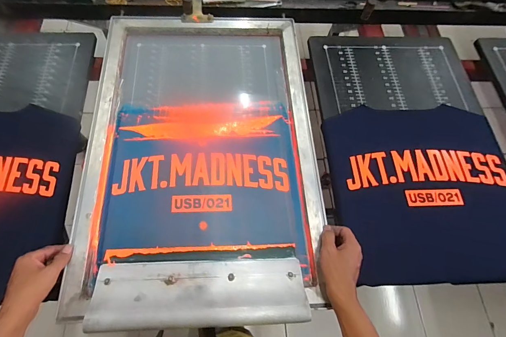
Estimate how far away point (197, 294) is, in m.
0.46
